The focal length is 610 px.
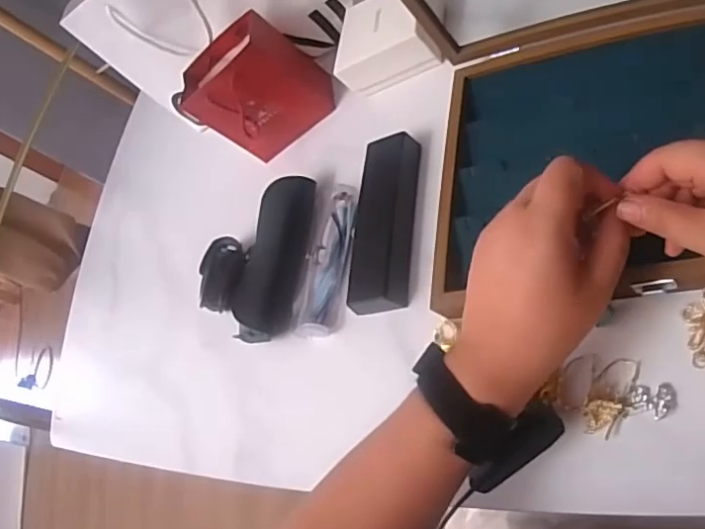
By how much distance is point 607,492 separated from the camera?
0.36 metres

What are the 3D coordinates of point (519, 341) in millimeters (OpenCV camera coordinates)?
(91, 42, 320)

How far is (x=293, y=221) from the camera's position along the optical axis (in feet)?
2.12

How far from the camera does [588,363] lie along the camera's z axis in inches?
16.00

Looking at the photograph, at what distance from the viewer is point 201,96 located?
0.68 meters

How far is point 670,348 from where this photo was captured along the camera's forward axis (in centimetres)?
36.9

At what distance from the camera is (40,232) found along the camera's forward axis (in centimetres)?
112.8

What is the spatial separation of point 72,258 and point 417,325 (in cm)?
95.0

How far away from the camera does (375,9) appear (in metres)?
0.67

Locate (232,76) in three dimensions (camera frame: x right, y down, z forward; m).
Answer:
(-0.148, -0.211, 0.664)

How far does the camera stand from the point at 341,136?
0.70 metres

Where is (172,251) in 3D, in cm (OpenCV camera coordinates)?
(-26.8, -2.4, 86.9)

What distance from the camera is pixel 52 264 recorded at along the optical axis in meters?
1.19
